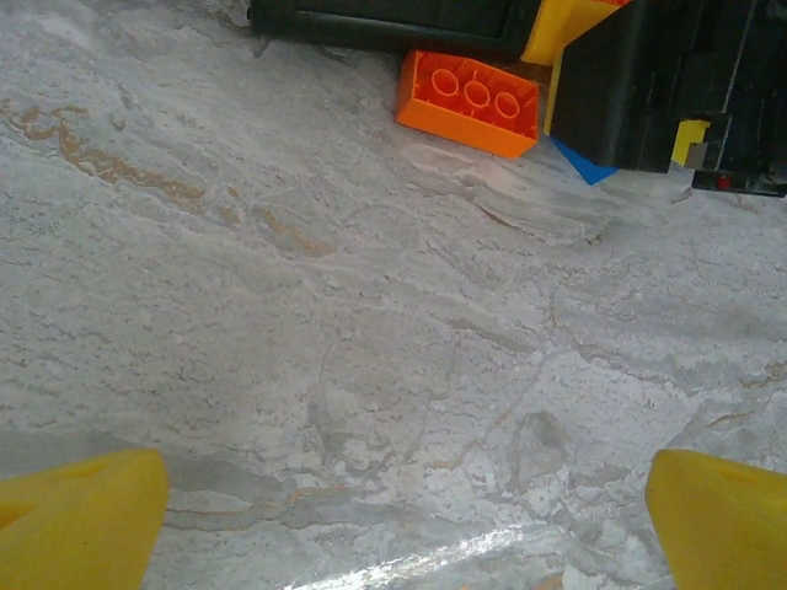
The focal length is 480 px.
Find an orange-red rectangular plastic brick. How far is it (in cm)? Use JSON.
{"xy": [465, 101], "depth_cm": 21.2}
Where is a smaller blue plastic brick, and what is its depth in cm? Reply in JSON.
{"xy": [592, 177], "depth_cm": 25.5}
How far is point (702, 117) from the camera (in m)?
0.161
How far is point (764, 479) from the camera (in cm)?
7.5
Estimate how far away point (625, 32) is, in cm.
17.3
